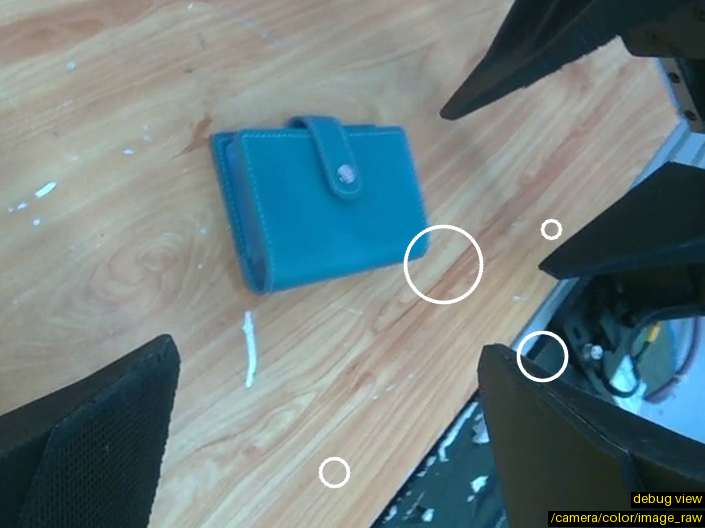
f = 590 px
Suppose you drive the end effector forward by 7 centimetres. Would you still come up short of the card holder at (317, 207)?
Yep
